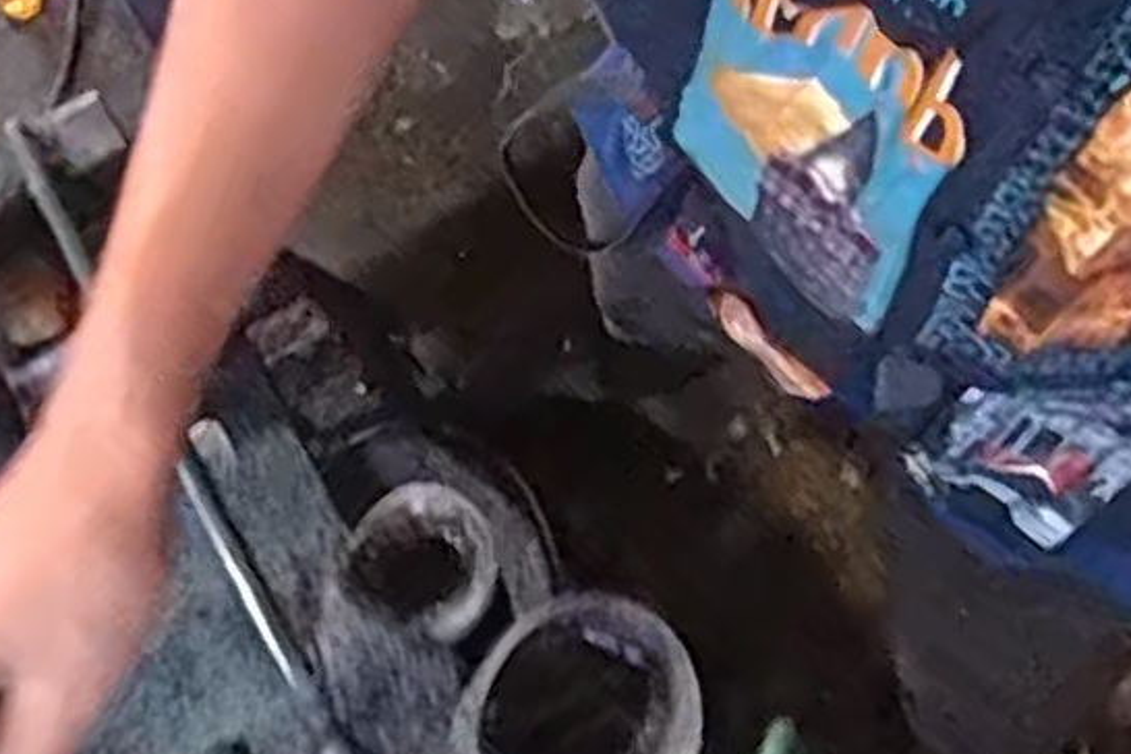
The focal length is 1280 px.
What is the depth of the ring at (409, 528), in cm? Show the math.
Endpoints: (364, 514), (494, 602)
True size ≈ 8.7 cm
Apparent size = √((494 − 364)² + (602 − 514)²) = 157 px
Distance from the camera = focal length × true size ÷ apparent size = 1280 × 8.7 ÷ 157 = 70.9 cm
